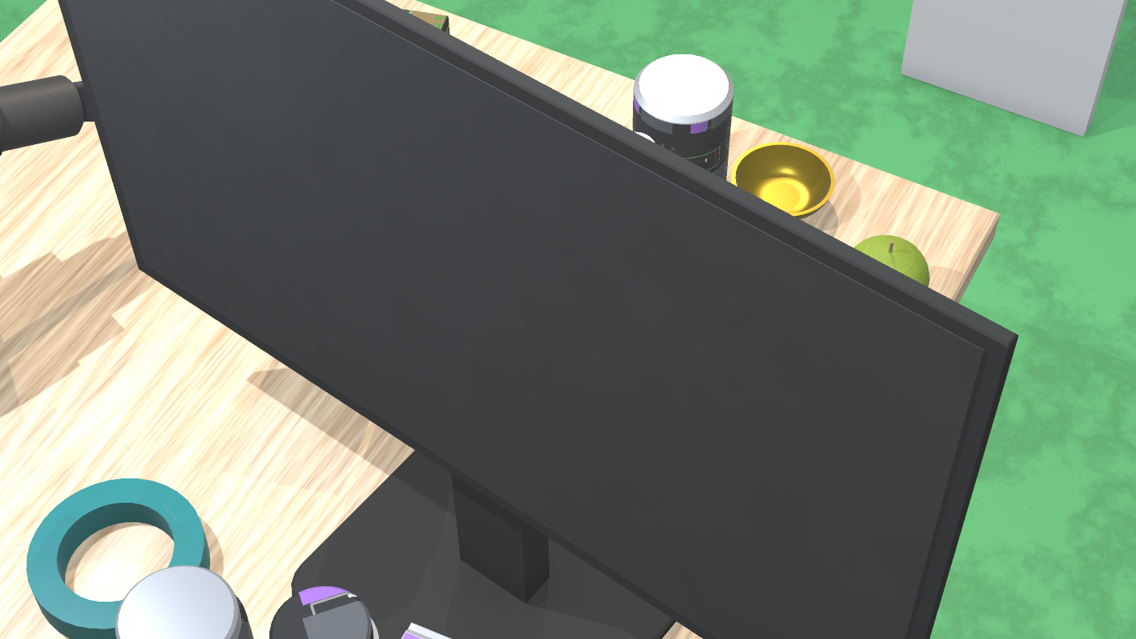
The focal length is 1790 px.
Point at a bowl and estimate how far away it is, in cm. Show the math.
Pixel: (785, 177)
Endpoints: (745, 152), (830, 197)
Span in pixels = √((830 - 745)² + (197 - 152)²) = 96 px
Physical span ≈ 7.5 cm
Depth = focal length × physical span / span in pixels = 1790 × 7.5 / 96 = 139.8 cm
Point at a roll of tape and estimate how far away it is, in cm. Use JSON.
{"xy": [92, 518], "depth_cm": 119.5}
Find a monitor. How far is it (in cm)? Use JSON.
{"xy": [545, 334], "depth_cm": 89.6}
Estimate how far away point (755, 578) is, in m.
0.920
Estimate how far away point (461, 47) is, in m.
0.790
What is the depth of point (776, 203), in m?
1.386
